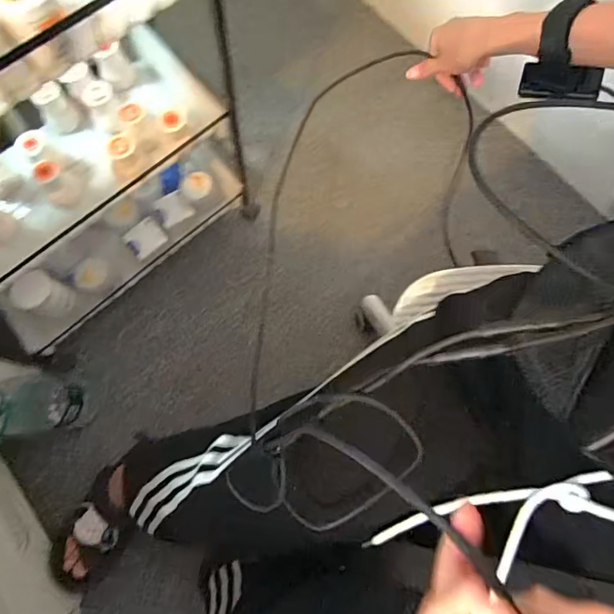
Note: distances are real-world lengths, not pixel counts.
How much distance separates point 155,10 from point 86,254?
0.49 metres

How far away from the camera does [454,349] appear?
1.090ft

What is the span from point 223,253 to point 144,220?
189 millimetres

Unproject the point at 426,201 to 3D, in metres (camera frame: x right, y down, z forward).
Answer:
(0.262, -0.242, 1.036)

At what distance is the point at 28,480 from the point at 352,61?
3.652 ft

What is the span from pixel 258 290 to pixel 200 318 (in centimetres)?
13.2

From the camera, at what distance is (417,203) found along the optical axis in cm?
103.7

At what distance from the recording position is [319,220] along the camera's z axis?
3.301 ft

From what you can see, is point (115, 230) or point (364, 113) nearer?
point (115, 230)

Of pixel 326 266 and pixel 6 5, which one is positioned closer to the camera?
pixel 6 5

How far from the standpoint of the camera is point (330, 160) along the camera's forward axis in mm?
1053

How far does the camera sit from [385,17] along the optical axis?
42.00 inches

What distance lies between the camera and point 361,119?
40.64 inches

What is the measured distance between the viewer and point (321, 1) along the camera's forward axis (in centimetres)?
109.3

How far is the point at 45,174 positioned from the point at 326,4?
87.1 cm

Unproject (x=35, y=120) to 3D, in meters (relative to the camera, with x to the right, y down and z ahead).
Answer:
(-0.395, -0.274, 0.626)

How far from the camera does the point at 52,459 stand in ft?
2.80

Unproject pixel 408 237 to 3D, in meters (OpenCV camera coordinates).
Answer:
(0.211, -0.157, 0.996)

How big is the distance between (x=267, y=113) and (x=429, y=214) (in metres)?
0.44

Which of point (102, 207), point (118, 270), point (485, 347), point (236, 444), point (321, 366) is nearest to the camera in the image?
point (485, 347)

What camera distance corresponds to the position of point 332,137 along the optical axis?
1.04 meters

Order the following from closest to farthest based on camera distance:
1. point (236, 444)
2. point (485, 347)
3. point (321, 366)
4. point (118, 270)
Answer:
point (485, 347) → point (236, 444) → point (118, 270) → point (321, 366)

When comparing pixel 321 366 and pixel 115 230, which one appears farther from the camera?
pixel 321 366
